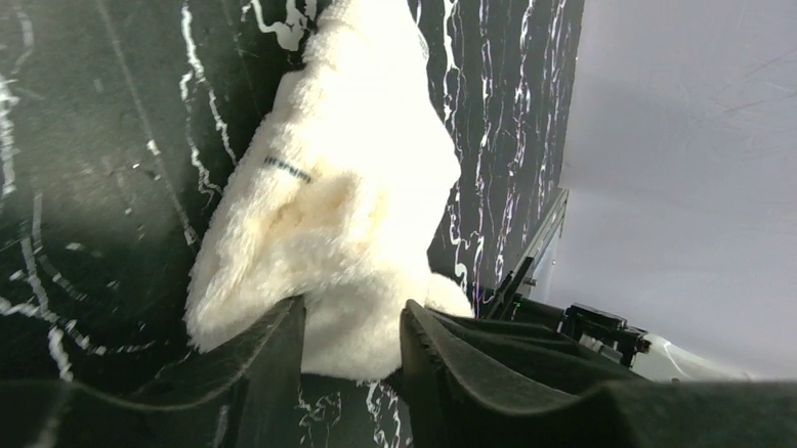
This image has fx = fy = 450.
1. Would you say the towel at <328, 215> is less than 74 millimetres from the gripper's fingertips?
Yes
